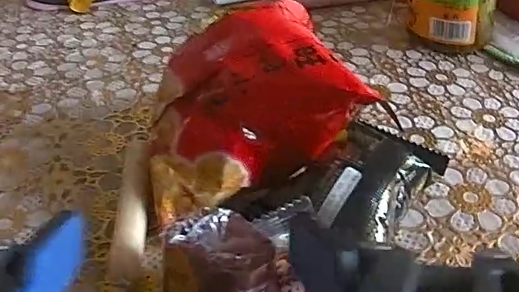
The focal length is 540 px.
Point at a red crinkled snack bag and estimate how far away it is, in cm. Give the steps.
Pixel: (254, 96)
Edges: (150, 166), (326, 48)
Size in pixels = √((326 - 150)² + (166 - 48)²) = 212 px
Real size ≈ 7.8 cm
Depth = focal length × real size / size in pixels = 540 × 7.8 / 212 = 19.9 cm
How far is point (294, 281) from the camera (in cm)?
15.4
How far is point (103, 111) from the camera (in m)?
0.278
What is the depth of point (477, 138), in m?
0.230
